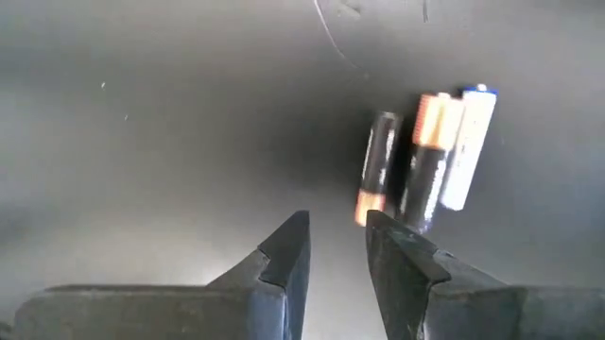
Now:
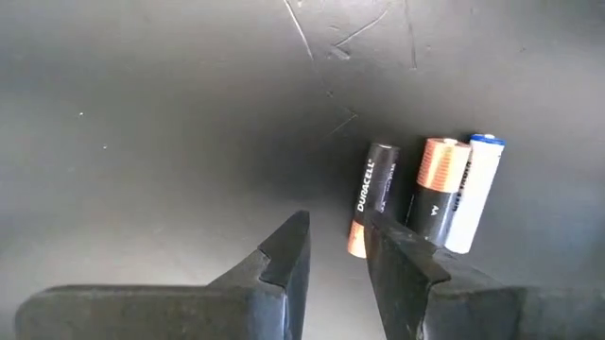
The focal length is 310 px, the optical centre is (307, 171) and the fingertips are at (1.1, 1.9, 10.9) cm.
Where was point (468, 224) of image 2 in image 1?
[462, 181]
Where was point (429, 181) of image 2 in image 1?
[424, 140]
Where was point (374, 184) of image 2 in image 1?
[378, 154]
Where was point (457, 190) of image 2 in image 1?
[451, 147]
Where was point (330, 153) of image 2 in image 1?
[337, 118]
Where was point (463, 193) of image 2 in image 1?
[457, 149]
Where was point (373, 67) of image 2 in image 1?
[384, 24]
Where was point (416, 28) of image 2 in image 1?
out of view
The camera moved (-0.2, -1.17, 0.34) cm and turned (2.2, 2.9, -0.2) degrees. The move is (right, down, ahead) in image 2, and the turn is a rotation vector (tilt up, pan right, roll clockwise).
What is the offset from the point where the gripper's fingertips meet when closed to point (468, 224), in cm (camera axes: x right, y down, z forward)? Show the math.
In image 1: (462, 181)
Lens distortion: small
With the camera's turn undone = (462, 181) rotated by (-2.2, -2.9, 0.2) degrees = (443, 193)
Shift in y = 193 − 224 = -31 px
Pixels from centre = 193 − 171 = 22 px
Depth = (focal length × move down − pixels from centre × move ahead) / shift = (310 × (-1.17) − 22 × 0.34) / (-31) = (-362.7 − 7.48) / (-31) = -370.18 / (-31) = 11.9 cm
Right of the camera = (x − centre x) × depth / focal length = (468 − 307) × 11.9 / 310 = 6.2 cm
Down from the camera = (y − centre y) × depth / focal length = (224 − 171) × 11.9 / 310 = 2.0 cm
From the fingertips = (right, down, depth) − fingertips = (6.2, 2.0, 11.9) − (1.1, 1.9, 10.9) = (5.1, 0.1, 1.0) cm
Would the fingertips close on that exact spot? no
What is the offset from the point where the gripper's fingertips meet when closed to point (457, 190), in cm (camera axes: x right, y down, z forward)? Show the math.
In image 1: (451, 147)
Lens distortion: small
With the camera's turn undone = (451, 147) rotated by (-2.2, -2.9, 0.2) degrees = (432, 160)
Shift in y = 160 − 190 = -30 px
Pixels from centre = 160 − 171 = -11 px
Depth = (focal length × move down − pixels from centre × move ahead) / shift = (310 × (-1.17) − (-11) × 0.34) / (-30) = (-362.7 − (-3.74)) / (-30) = -358.96 / (-30) = 12.0 cm
Right of the camera = (x − centre x) × depth / focal length = (457 − 307) × 12.0 / 310 = 5.8 cm
Down from the camera = (y − centre y) × depth / focal length = (190 − 171) × 12.0 / 310 = 0.7 cm
From the fingertips = (right, down, depth) − fingertips = (5.8, 0.7, 12.0) − (1.1, 1.9, 10.9) = (4.7, -1.2, 1.1) cm
Would the fingertips close on that exact spot? maybe
